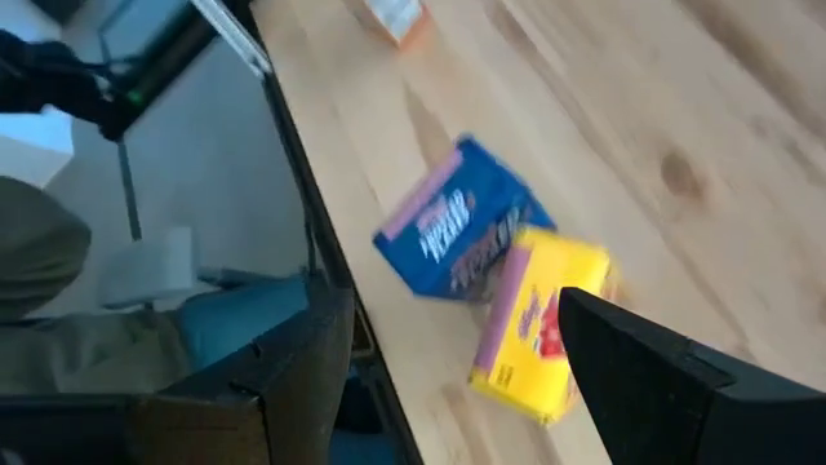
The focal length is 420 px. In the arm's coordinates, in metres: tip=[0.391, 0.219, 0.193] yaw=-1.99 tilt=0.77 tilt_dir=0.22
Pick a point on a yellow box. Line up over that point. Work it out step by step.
Yellow box: at (540, 322)
Spot straight below the gripper: (533, 313)
Gap right in the picture ≈ 0.003 m
Gap up in the picture ≈ -0.003 m
Picture right, in the arm's axes = (cos(yaw), sin(yaw)) = (cos(-1.99), sin(-1.99)) = (-0.407, -0.913)
Picture up, in the arm's axes = (-sin(yaw), cos(yaw)) = (0.913, -0.407)
Move = gap right * picture right + gap up * picture up = 0.003 * (-0.407, -0.913) + (-0.003) * (0.913, -0.407) = (-0.004, -0.002) m
New position = tip + move = (0.391, 0.219) + (-0.004, -0.002) = (0.387, 0.217) m
Distance to move = sqrt((-0.004)^2 + (-0.002)^2) = 0.004 m
Lined up already (within 0.02 m)? 0.004 < 0.02, so yes
